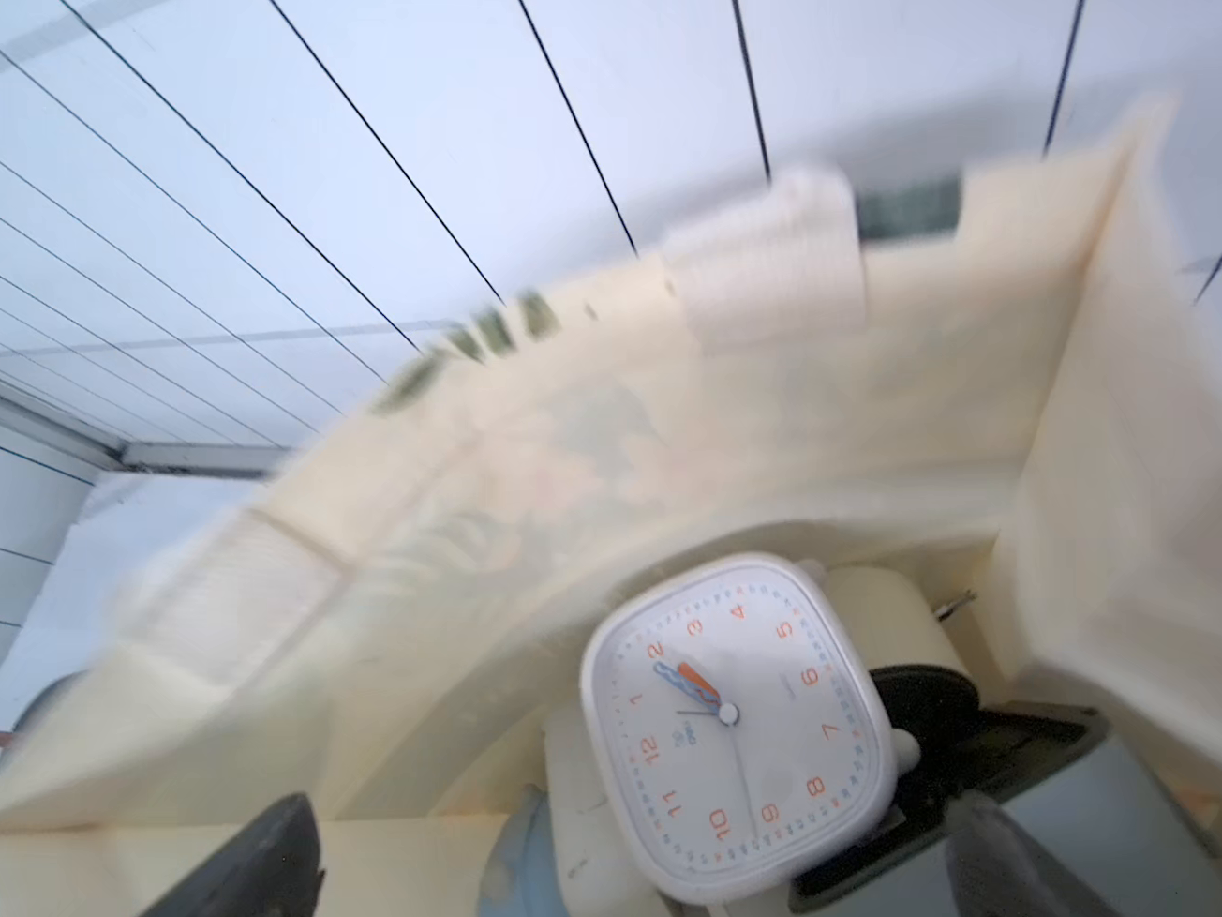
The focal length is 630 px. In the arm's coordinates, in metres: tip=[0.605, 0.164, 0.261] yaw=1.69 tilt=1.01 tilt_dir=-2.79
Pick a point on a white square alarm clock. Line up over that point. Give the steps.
White square alarm clock: at (741, 727)
Spot straight below the gripper: (750, 836)
Offset right in the image ≈ -0.001 m
Offset up in the image ≈ 0.026 m
Image right, in the arm's axes = (cos(yaw), sin(yaw)) = (cos(1.69), sin(1.69)) = (-0.119, 0.993)
Image up, in the arm's axes = (-sin(yaw), cos(yaw)) = (-0.993, -0.119)
Move = offset right × image right + offset up × image up = -0.001 × (-0.119, 0.993) + 0.026 × (-0.993, -0.119) = (-0.026, -0.004) m
New position = tip + move = (0.605, 0.164) + (-0.026, -0.004) = (0.579, 0.160) m
Distance to move = √((-0.026)² + (-0.004)²) = 0.026 m
Already lined up (within 0.02 m)? 0.026 ≥ 0.02, so no
